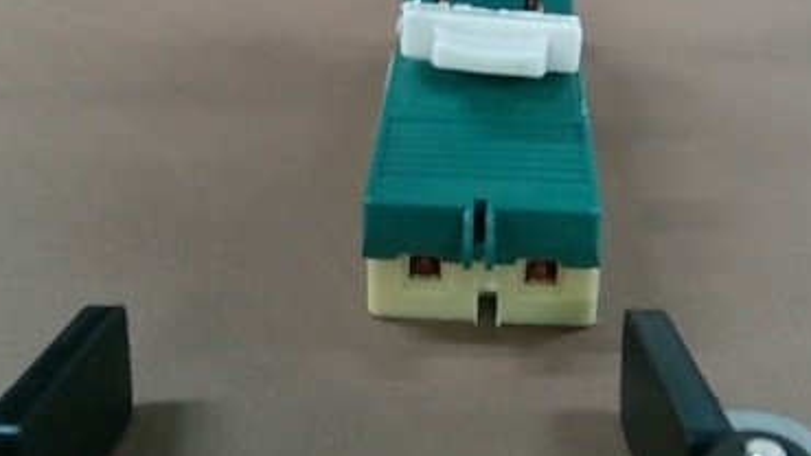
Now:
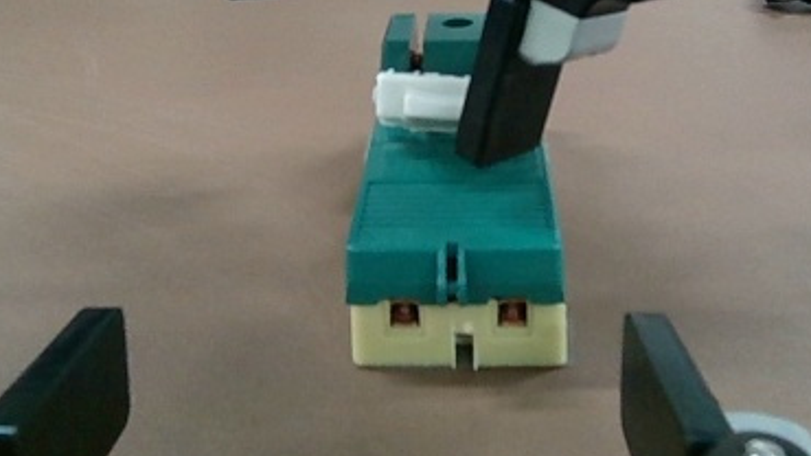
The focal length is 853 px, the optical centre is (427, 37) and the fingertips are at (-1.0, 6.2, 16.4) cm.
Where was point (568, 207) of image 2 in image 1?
[602, 140]
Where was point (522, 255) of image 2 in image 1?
[557, 217]
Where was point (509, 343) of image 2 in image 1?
[536, 301]
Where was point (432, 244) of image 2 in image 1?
[459, 200]
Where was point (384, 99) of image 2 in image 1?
[410, 36]
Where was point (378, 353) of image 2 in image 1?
[395, 305]
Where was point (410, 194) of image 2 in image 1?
[435, 135]
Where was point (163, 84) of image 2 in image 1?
out of view
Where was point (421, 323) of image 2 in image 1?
[442, 276]
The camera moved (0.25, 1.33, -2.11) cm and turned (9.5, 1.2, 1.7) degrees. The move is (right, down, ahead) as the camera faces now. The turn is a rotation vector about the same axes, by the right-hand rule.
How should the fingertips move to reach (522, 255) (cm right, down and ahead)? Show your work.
Match in image 1: (557, 217)
Lens distortion: small
Corrected for the turn = (557, 217) rotated by (-9.5, -1.2, -1.7) degrees = (553, 367)
Disparity in y = 367 − 255 = 112 px
Pixels from centre = 367 − 37 = 330 px
Depth = (focal length × move down − pixels from centre × move ahead) ÷ disparity = (853 × 1.33 − 330 × (-2.11)) ÷ 112 = (1134.49 − (-696.3)) ÷ 112 = 1830.79 ÷ 112 = 16.3 cm
Right of the camera = (x − centre x) × depth ÷ focal length = (522 − 427) × 16.3 ÷ 853 = 1.8 cm
Down from the camera = (y − centre y) × depth ÷ focal length = (255 − 37) × 16.3 ÷ 853 = 4.2 cm
From the fingertips = (right, down, depth) − fingertips = (1.8, 4.2, 16.3) − (-1.0, 6.2, 16.4) = (2.8, -2.0, -0.1) cm
Is that point where the fingertips would close? no
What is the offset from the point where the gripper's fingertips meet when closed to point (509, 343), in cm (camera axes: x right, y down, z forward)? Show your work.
Match in image 1: (536, 301)
Lens distortion: small
Corrected for the turn = (536, 301) rotated by (-9.5, -1.2, -1.7) degrees = (535, 462)
Disparity in y = 462 − 343 = 119 px
Pixels from centre = 462 − 37 = 425 px
Depth = (focal length × move down − pixels from centre × move ahead) ÷ disparity = (853 × 1.33 − 425 × (-2.11)) ÷ 119 = (1134.49 − (-896.75)) ÷ 119 = 2031.24 ÷ 119 = 17.1 cm
Right of the camera = (x − centre x) × depth ÷ focal length = (509 − 427) × 17.1 ÷ 853 = 1.6 cm
Down from the camera = (y − centre y) × depth ÷ focal length = (343 − 37) × 17.1 ÷ 853 = 6.1 cm
From the fingertips = (right, down, depth) − fingertips = (1.6, 6.1, 17.1) − (-1.0, 6.2, 16.4) = (2.6, -0.1, 0.7) cm
Is that point where the fingertips would close? maybe
